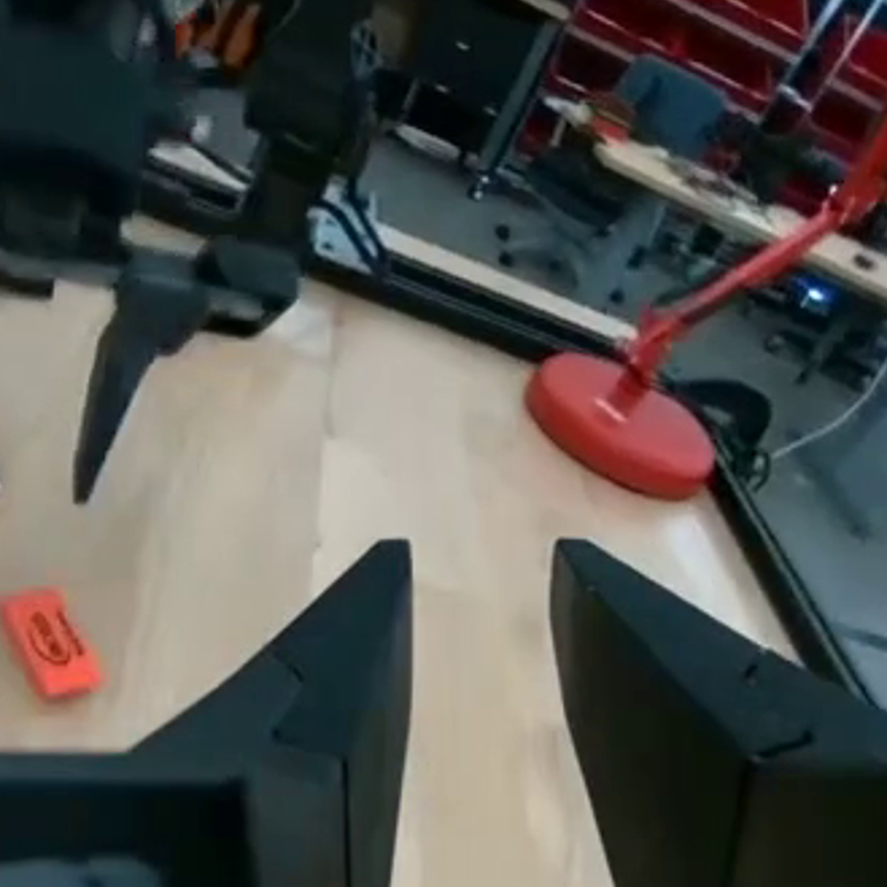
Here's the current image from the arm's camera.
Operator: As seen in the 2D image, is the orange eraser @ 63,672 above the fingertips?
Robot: No.
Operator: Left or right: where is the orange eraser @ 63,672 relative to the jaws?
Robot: Easy: left.
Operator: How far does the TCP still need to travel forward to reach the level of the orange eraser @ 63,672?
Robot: 153 mm from the fingertips.
